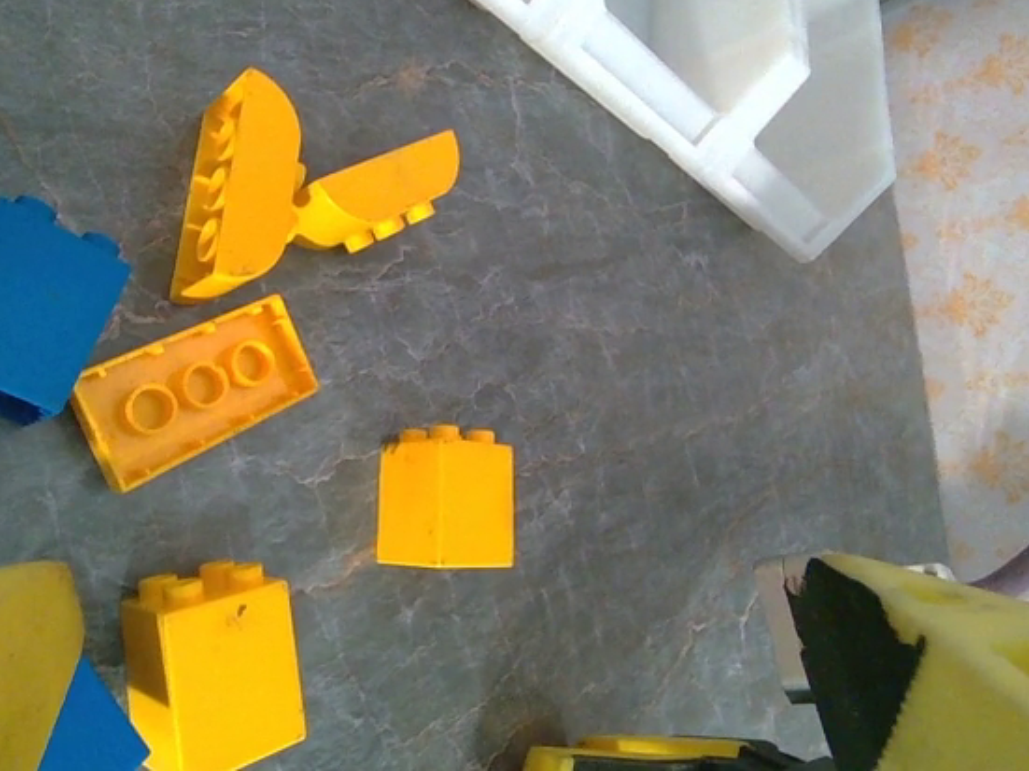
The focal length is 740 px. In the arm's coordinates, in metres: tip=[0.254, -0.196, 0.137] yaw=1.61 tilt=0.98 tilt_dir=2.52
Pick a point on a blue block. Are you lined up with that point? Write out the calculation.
Blue block: at (4, 340)
Where the gripper would land, going straight down: (100, 562)
Offset right in the image ~ -0.034 m
Offset up in the image ~ 0.046 m
Image right, in the arm's axes = (cos(yaw), sin(yaw)) = (cos(1.61), sin(1.61)) = (-0.039, 0.999)
Image up, in the arm's axes = (-sin(yaw), cos(yaw)) = (-0.999, -0.039)
Move = offset right * image right + offset up * image up = -0.034 * (-0.039, 0.999) + 0.046 * (-0.999, -0.039) = (-0.045, -0.036) m
Target = tip + move = (0.254, -0.196) + (-0.045, -0.036) = (0.209, -0.232) m
Length of the move = sqrt((-0.045)**2 + (-0.036)**2) = 0.058 m
Lined up (within 0.02 m)? 0.058 >= 0.02, so no
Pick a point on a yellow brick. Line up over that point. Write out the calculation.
Yellow brick: at (206, 639)
Where the gripper would land, going straight down: (100, 562)
Offset right in the image ~ 0.015 m
Offset up in the image ~ -0.017 m
Image right, in the arm's axes = (cos(yaw), sin(yaw)) = (cos(1.61), sin(1.61)) = (-0.039, 0.999)
Image up, in the arm's axes = (-sin(yaw), cos(yaw)) = (-0.999, -0.039)
Move = offset right * image right + offset up * image up = 0.015 * (-0.039, 0.999) + (-0.017) * (-0.999, -0.039) = (0.016, 0.016) m
Target = tip + move = (0.254, -0.196) + (0.016, 0.016) = (0.270, -0.180) m
Length of the move = sqrt(0.016**2 + 0.016**2) = 0.023 m
Already lined up (within 0.02 m)? 0.023 >= 0.02, so no
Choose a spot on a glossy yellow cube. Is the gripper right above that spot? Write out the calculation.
Glossy yellow cube: at (447, 482)
Where the gripper would land, going straight down: (100, 562)
Offset right in the image ~ 0.089 m
Offset up in the image ~ 0.022 m
Image right, in the arm's axes = (cos(yaw), sin(yaw)) = (cos(1.61), sin(1.61)) = (-0.039, 0.999)
Image up, in the arm's axes = (-sin(yaw), cos(yaw)) = (-0.999, -0.039)
Move = offset right * image right + offset up * image up = 0.089 * (-0.039, 0.999) + 0.022 * (-0.999, -0.039) = (-0.025, 0.088) m
Target = tip + move = (0.254, -0.196) + (-0.025, 0.088) = (0.229, -0.108) m
Length of the move = sqrt((-0.025)**2 + 0.088**2) = 0.091 m
Lined up (within 0.02 m)? 0.091 >= 0.02, so no
